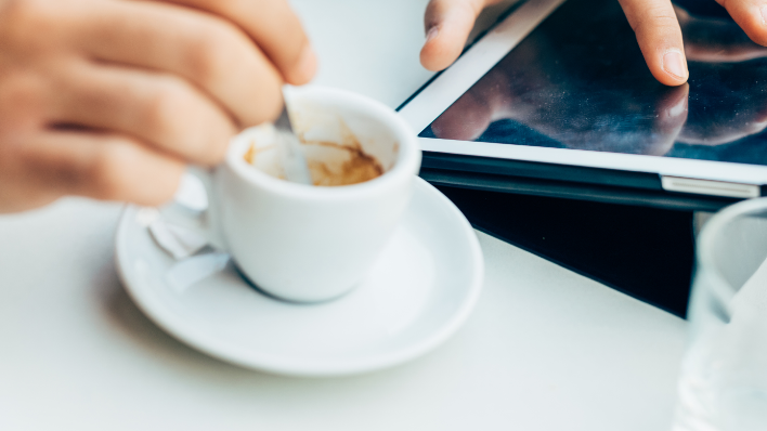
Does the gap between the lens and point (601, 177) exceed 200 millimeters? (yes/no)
Yes
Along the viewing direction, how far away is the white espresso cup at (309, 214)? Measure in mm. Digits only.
309
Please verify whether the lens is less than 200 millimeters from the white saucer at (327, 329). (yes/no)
No
